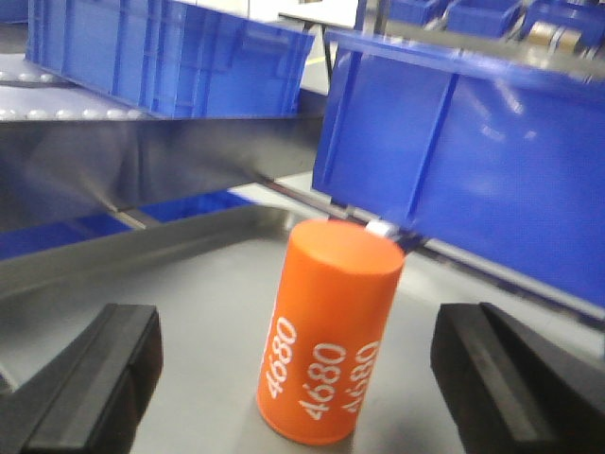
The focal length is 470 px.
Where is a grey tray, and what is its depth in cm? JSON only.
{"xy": [209, 270], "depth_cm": 32.4}
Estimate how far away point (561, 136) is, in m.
0.392
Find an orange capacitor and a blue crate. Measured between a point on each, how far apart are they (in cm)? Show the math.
Orange capacitor: at (341, 271), depth ≈ 16.8 cm
Blue crate: at (173, 59), depth ≈ 62.9 cm
Offset in the image plane ≈ 29.2 cm
Depth offset = 62.9 - 16.8 = 46.1 cm
Distance = √(offset in the image plane² + depth offset²) = √(29.2² + 46.1²) = 54.6 cm
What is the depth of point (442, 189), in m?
0.453
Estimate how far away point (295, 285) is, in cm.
17.9
